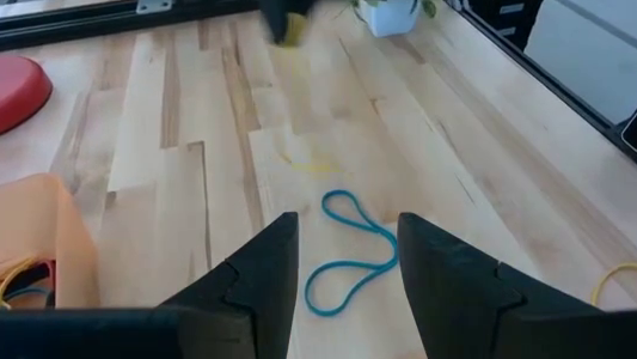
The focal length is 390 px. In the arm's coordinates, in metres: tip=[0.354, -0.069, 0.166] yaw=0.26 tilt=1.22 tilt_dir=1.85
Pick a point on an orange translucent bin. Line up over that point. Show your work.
Orange translucent bin: pixel (14, 223)
Where the gripper would land: below the picture
Offset right in the picture ≈ -0.227 m
Offset up in the picture ≈ 0.107 m
Picture right, in the arm's axes = (cos(yaw), sin(yaw)) = (cos(0.26), sin(0.26)) = (0.966, 0.257)
Picture up, in the arm's axes = (-sin(yaw), cos(yaw)) = (-0.257, 0.966)
Move = offset right · picture right + offset up · picture up = -0.227 · (0.966, 0.257) + 0.107 · (-0.257, 0.966) = (-0.247, 0.045) m
New position = tip + move = (0.354, -0.069) + (-0.247, 0.045) = (0.107, -0.024) m
Distance to move = √((-0.247)² + 0.045²) = 0.251 m
Lined up to begin with (within 0.02 m)? 0.251 ≥ 0.02, so no
